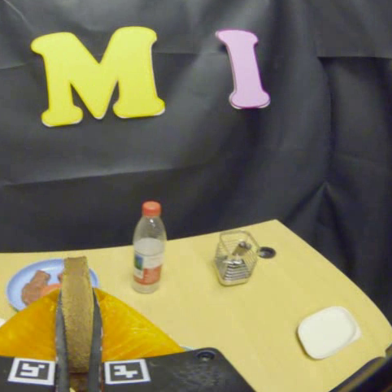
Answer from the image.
Depth to the surface at column 162, row 287, please.
A: 47 inches
B: 22 inches
Answer:
B
Work out whether the wooden table located at column 230, row 317 or the surface at column 228, row 157 is the more distant one.
A: the surface at column 228, row 157
B: the wooden table located at column 230, row 317
Answer:
A
Out of the surface at column 126, row 106 and the red cap located at column 152, row 209, which is closer in?
A: the red cap located at column 152, row 209
B: the surface at column 126, row 106
Answer:
A
How far is the surface at column 141, row 127 from where the picture was taken?
A: 29 inches
B: 54 inches
C: 191 inches
D: 101 inches
Answer:
A
From this vantage point, how far off is the surface at column 200, row 119?
A: 14 inches
B: 31 inches
Answer:
B
What's the depth to the surface at column 252, row 132?
A: 8 inches
B: 16 inches
C: 34 inches
Answer:
C
